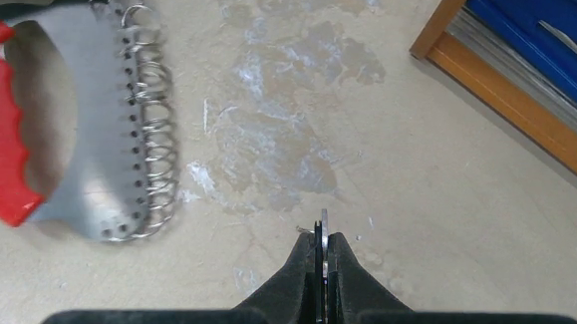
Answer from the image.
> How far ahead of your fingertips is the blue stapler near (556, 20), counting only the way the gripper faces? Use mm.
Close to 164 millimeters.
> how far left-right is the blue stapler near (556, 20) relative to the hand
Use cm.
About 15.0 centimeters to the right, I think.
